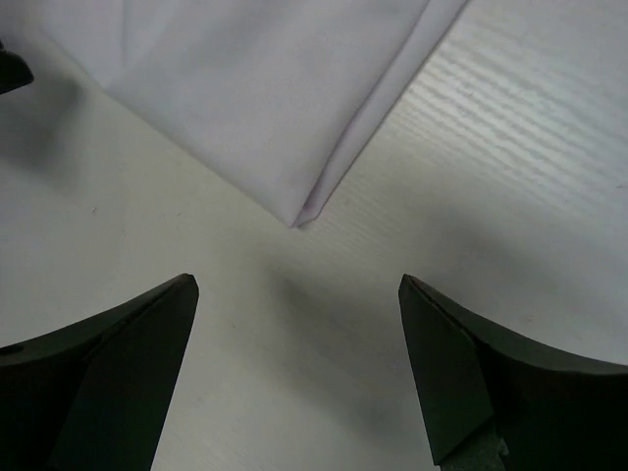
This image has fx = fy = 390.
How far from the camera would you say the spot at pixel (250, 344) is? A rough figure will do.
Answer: 23 cm
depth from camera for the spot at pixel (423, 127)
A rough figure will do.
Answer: 18 cm
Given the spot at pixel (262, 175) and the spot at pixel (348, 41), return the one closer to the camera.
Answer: The spot at pixel (348, 41)
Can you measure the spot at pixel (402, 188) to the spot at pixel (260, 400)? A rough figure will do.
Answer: 16 cm
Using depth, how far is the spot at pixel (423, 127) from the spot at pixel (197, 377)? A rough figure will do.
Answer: 21 cm
